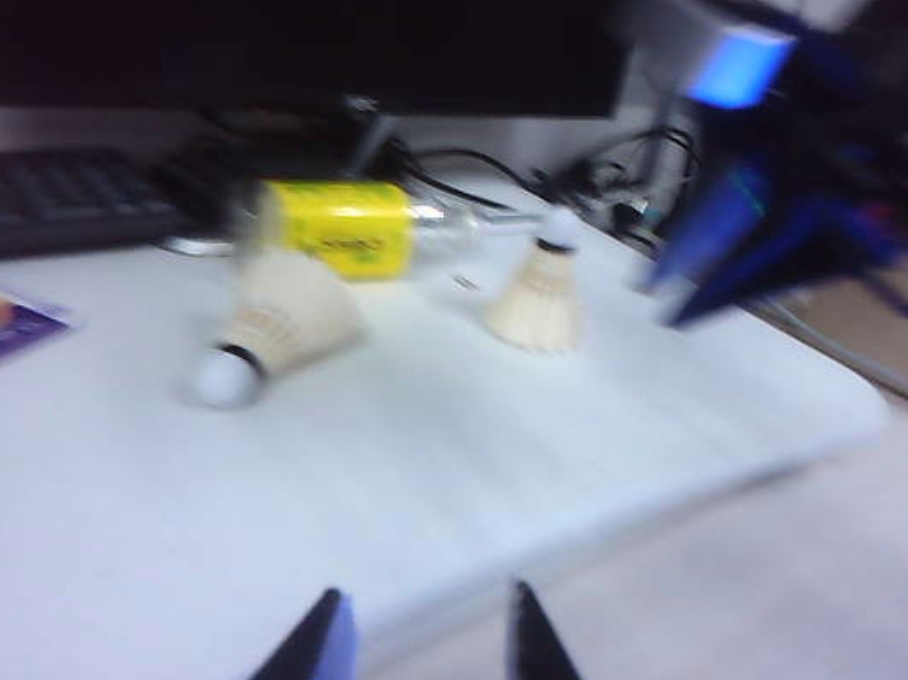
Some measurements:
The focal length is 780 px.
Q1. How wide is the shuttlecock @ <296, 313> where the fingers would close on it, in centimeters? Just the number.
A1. 5.2

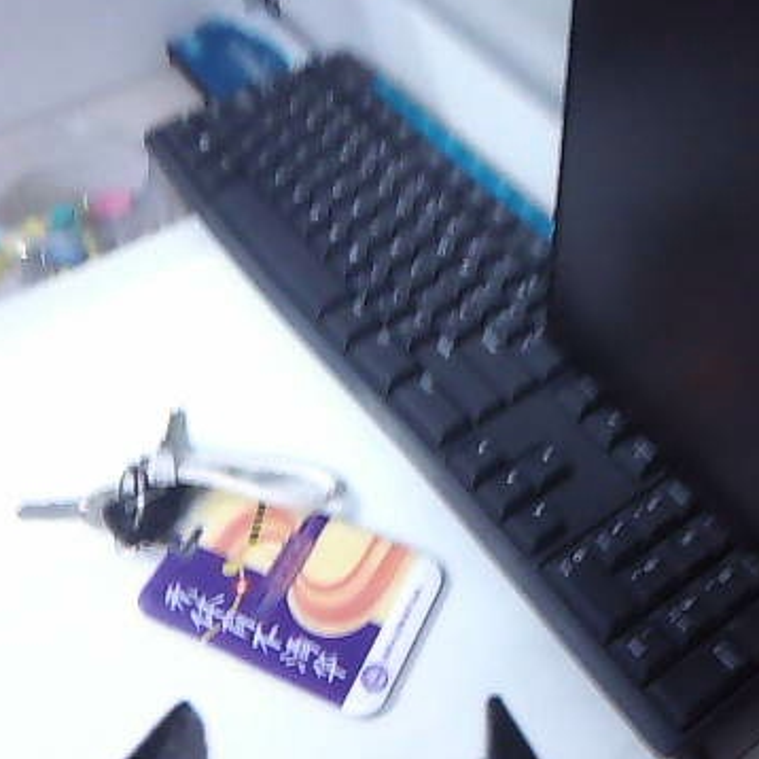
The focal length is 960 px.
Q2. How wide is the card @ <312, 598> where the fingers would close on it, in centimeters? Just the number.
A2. 6.5

